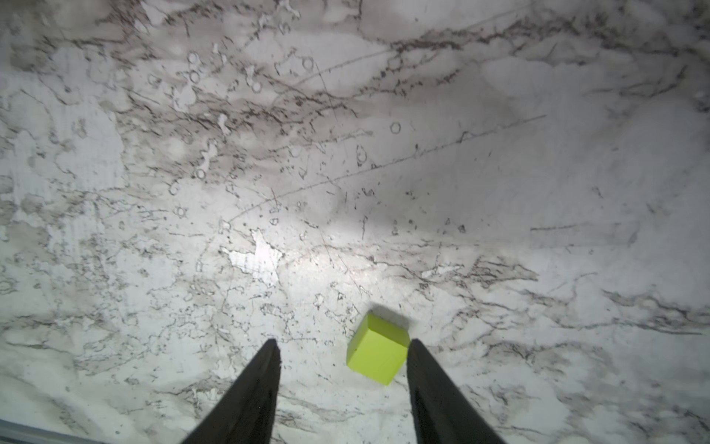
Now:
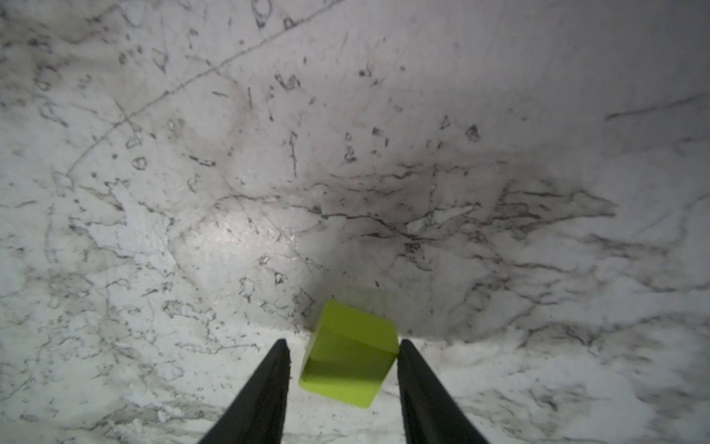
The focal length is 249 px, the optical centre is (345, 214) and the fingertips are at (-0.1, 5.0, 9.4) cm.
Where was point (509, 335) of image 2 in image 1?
[478, 347]
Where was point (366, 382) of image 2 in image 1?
[389, 367]
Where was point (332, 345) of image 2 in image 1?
[368, 342]
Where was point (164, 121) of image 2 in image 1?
[295, 202]
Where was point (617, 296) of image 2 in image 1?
[541, 328]
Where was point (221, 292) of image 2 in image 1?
[302, 301]
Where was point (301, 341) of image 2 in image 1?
[346, 339]
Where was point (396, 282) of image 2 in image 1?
[412, 306]
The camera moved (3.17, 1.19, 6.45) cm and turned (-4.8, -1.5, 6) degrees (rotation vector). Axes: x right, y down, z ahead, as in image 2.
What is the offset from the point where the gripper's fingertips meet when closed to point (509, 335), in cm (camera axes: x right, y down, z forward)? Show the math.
Match in image 1: (478, 347)
Lens distortion: small, but non-square pixels can throw off triangulation
Estimated depth ≈ 10.2 cm
Right of the camera ≈ 6.8 cm
Down from the camera ≈ 4.7 cm
From the fingertips = (right, down, depth) - fingertips = (6.8, 4.7, 10.2) - (-0.1, 5.0, 9.4) = (6.9, -0.3, 0.8) cm
Is that point where the fingertips would close? no
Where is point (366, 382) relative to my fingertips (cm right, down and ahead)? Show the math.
Match in image 1: (389, 367)
Lens distortion: small
With the camera's turn undone = (389, 367) rotated by (4.8, 1.5, -6) degrees = (408, 335)
Shift in y = 335 - 382 = -47 px
Pixels from centre = 335 - 214 = 121 px
Depth = (focal length · move down - pixels from centre · move ahead) / shift = (249 · 1.19 - 121 · 6.45) / (-47) = (296.31 - 780.45) / (-47) = -484.14 / (-47) = 10.3 cm
Right of the camera ≈ 0.9 cm
Down from the camera ≈ 6.5 cm
From the fingertips = (right, down, depth) - fingertips = (0.9, 6.5, 10.3) - (-0.1, 5.0, 9.4) = (1.0, 1.5, 0.9) cm
Is that point where the fingertips would close? maybe
